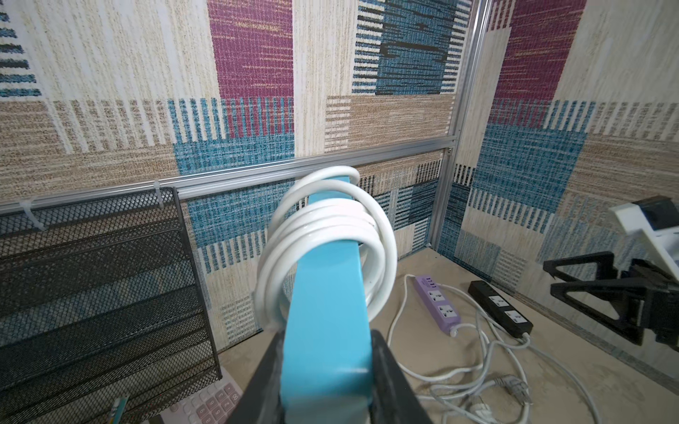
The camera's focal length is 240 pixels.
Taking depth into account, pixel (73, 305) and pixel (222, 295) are 213 mm apart.
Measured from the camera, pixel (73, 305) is 332 mm away.
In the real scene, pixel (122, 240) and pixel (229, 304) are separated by 235 mm, point to point.
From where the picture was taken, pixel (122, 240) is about 341 mm away.
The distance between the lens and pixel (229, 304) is 502 mm.
